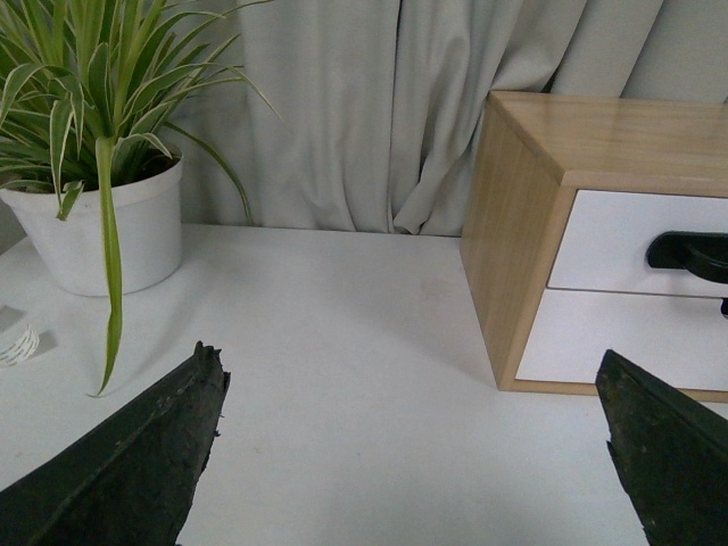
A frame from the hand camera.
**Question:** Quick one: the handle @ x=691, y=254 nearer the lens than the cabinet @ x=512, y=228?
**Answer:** yes

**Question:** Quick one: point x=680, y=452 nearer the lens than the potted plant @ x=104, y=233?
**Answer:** yes

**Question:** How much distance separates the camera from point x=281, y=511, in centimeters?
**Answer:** That's 31.8 centimeters.

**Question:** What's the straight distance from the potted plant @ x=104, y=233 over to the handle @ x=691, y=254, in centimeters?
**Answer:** Best guess: 44.9 centimeters.

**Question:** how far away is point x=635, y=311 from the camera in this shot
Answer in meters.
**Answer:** Roughly 0.366 meters from the viewpoint.

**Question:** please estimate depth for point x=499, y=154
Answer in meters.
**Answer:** The camera is 0.465 meters from point x=499, y=154.

